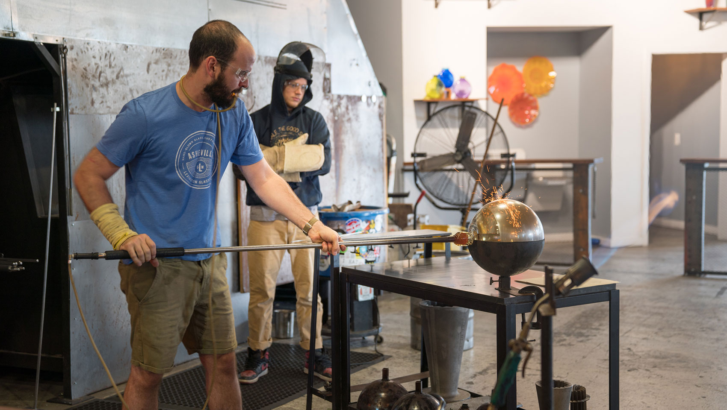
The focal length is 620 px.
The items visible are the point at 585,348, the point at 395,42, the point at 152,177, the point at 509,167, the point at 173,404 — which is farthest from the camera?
the point at 395,42

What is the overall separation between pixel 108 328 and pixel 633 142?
23.6ft

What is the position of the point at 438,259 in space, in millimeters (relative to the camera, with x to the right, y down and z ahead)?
(365, 262, 3021)

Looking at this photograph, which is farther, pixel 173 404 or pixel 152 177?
pixel 173 404

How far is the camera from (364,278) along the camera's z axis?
2684mm

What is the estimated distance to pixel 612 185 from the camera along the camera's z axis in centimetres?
847

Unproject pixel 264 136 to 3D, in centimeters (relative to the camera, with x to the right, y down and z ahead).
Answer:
(-60, -42, 381)

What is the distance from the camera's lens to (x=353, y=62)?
527 cm

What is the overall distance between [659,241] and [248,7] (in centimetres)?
721

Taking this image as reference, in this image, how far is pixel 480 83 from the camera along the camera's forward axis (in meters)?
8.09

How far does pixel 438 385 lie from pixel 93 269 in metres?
1.96

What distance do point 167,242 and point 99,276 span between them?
148cm

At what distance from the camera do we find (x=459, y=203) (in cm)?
647

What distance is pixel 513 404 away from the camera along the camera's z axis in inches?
79.0

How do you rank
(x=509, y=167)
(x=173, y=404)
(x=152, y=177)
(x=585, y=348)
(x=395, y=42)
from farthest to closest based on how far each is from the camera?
(x=395, y=42)
(x=509, y=167)
(x=585, y=348)
(x=173, y=404)
(x=152, y=177)

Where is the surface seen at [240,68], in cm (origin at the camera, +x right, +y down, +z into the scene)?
(-43, -48, 221)

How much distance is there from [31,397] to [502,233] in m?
2.76

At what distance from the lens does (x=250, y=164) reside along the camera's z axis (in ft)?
8.22

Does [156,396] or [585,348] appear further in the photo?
[585,348]

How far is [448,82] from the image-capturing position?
772 cm

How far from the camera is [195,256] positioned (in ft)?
7.51

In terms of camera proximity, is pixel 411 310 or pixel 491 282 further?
pixel 411 310

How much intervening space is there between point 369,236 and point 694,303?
12.6 feet
